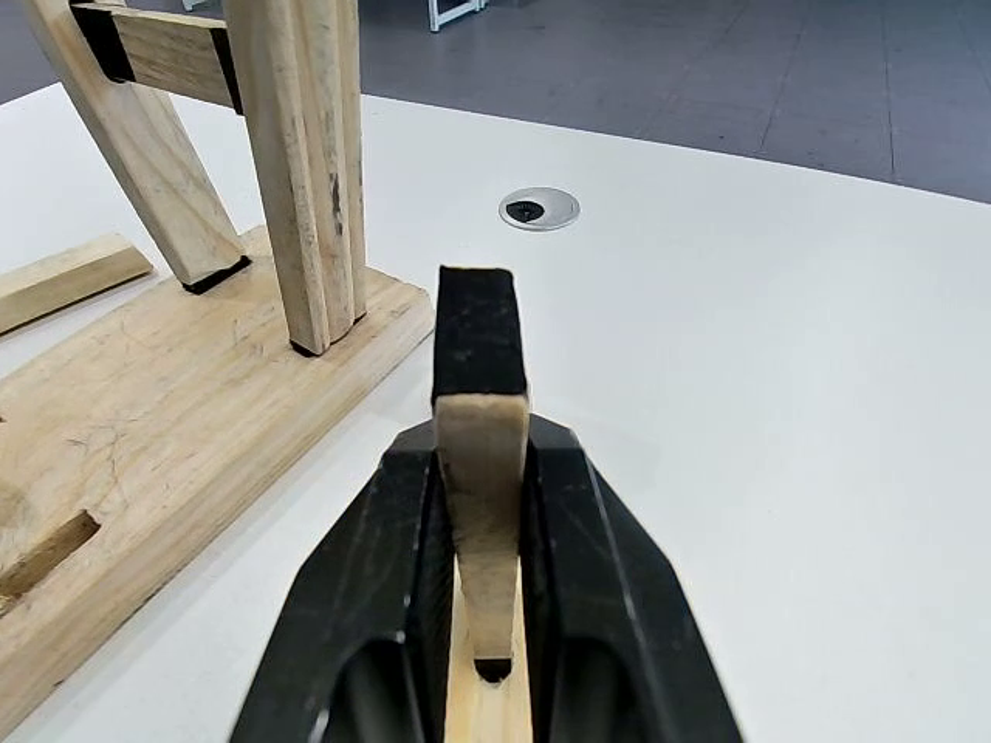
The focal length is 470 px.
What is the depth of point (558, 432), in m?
0.084
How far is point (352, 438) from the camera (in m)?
0.205
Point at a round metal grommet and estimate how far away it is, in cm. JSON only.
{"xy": [538, 209], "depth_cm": 30.6}
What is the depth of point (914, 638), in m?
0.149
